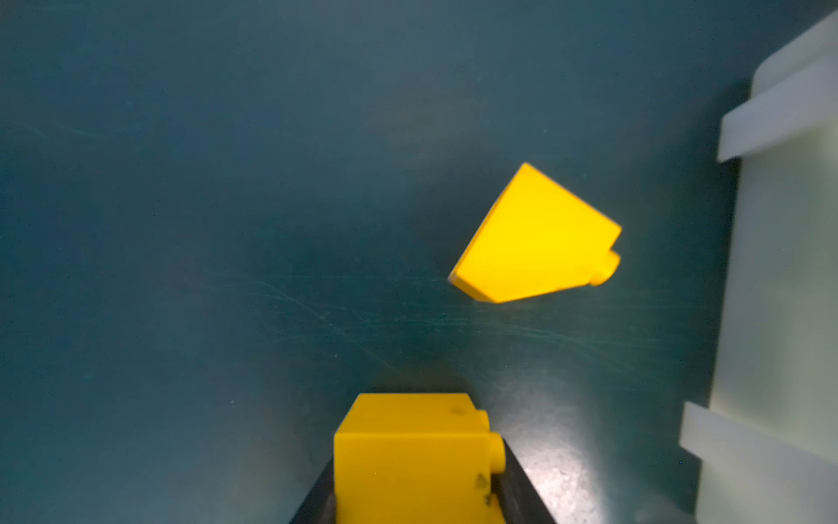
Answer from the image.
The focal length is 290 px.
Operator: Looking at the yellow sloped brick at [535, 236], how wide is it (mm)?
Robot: 29 millimeters
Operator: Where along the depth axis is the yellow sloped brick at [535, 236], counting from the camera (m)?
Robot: 0.076 meters
